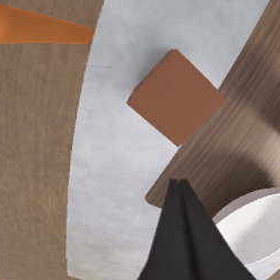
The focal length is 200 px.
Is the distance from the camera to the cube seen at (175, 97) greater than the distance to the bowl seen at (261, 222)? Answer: no
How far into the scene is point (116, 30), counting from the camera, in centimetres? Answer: Approximately 19.3 centimetres.
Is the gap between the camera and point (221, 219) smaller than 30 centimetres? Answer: yes
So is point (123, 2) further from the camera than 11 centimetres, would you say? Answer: yes
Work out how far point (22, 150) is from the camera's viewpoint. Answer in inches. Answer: I'd say 47.1 inches.
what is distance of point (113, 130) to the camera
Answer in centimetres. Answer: 24.2 centimetres.
